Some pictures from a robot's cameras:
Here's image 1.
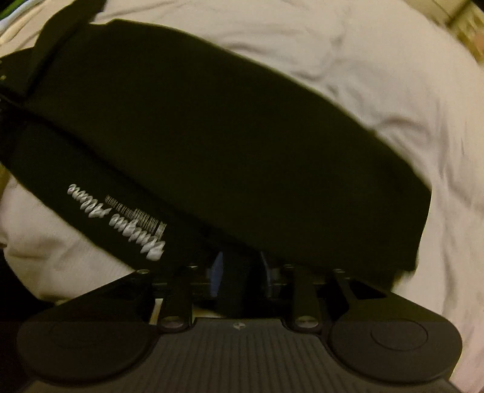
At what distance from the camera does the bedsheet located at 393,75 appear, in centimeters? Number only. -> 25.4
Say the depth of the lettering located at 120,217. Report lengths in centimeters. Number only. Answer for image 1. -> 16.8
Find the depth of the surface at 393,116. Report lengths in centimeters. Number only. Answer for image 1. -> 25.1
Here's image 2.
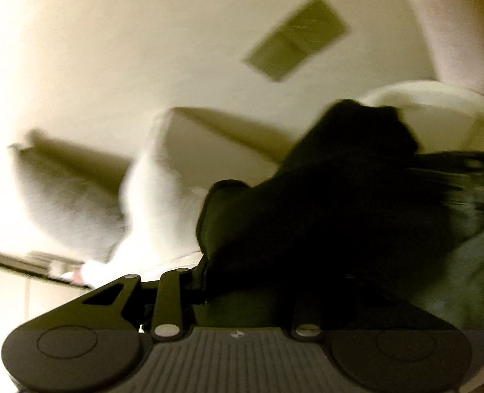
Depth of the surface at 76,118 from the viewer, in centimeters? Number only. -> 38.1
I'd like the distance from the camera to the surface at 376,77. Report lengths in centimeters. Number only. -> 33.2
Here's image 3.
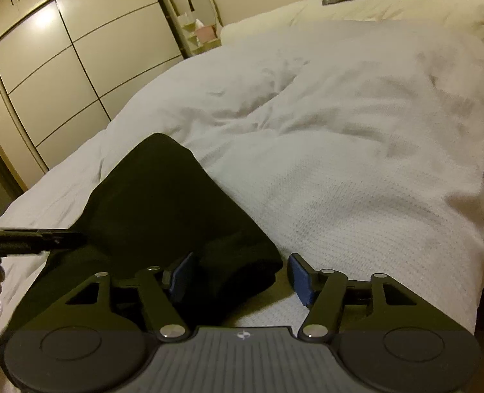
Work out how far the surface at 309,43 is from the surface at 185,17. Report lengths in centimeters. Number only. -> 179.8
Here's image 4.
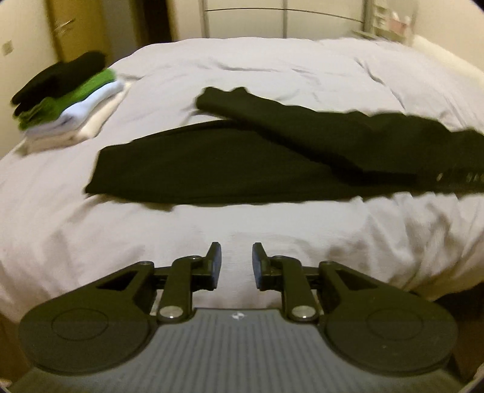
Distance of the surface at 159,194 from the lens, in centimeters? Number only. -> 25.0
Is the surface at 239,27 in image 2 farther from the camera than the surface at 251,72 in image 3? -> No
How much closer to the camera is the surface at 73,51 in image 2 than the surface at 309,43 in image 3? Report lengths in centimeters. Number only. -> 23.8
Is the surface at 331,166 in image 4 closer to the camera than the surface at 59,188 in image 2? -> Yes
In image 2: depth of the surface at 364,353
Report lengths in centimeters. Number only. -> 4.3
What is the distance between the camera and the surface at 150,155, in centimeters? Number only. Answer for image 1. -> 17.8
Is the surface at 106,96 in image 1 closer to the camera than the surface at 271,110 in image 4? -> Yes
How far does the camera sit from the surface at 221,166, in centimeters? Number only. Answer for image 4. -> 27.8
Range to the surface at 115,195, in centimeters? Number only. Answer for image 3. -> 22.7
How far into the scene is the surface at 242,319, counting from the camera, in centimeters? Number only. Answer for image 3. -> 12.2
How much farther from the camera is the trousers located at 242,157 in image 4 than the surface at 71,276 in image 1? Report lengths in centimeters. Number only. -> 13.7
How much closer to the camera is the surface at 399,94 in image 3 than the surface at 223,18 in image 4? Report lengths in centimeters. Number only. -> 153.5
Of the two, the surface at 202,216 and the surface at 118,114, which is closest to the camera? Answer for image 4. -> surface at 202,216
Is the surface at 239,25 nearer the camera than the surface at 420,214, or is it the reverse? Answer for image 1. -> surface at 420,214
